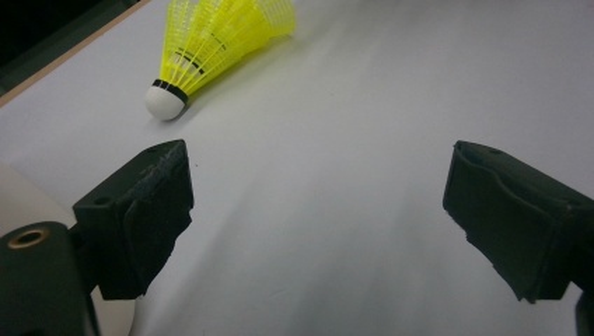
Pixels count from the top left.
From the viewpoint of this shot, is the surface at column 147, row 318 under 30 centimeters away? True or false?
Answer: True
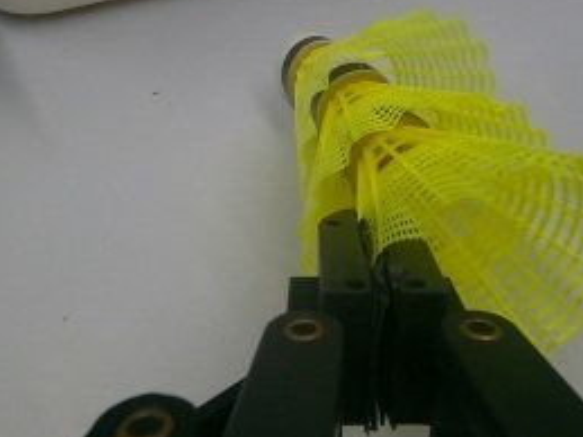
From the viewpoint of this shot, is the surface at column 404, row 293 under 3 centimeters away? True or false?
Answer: False
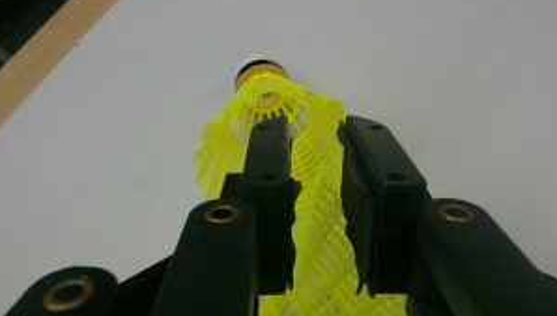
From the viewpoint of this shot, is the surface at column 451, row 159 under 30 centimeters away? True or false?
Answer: True
